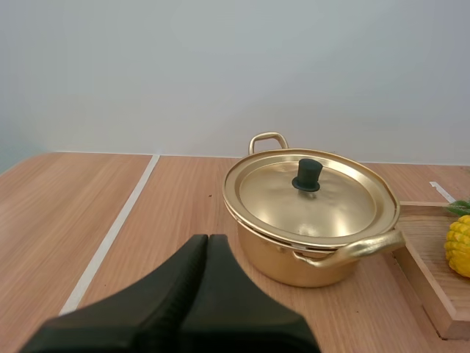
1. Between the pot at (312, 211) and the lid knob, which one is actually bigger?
pot
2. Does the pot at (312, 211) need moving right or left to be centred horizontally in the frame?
left
